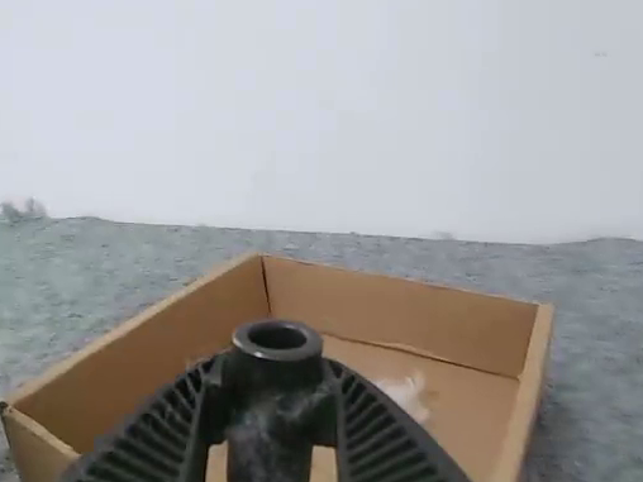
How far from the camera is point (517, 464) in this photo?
163mm

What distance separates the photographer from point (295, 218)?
1.512 feet

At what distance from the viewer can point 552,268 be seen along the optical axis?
380 millimetres

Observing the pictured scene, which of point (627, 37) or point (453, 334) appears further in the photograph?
point (627, 37)

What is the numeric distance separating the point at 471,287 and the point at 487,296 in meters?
0.104

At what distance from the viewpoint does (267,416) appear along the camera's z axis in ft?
0.344

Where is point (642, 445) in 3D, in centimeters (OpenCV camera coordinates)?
(12.4, 7.9, 22.2)

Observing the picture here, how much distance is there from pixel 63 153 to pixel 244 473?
0.444m

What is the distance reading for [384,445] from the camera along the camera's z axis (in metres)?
0.092

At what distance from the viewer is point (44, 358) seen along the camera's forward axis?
0.289 metres

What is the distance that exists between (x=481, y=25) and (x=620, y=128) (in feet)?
0.380

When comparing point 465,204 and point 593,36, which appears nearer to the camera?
point 593,36

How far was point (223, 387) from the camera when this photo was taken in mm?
108

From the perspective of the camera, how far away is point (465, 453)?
0.218m

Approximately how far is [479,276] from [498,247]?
0.057m

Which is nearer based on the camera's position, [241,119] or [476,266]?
[476,266]

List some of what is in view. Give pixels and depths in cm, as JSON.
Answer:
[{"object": "black sleeve", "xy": [268, 456], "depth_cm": 10.6}]

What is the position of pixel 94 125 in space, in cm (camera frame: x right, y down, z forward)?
(-18.7, -9.5, 46.9)
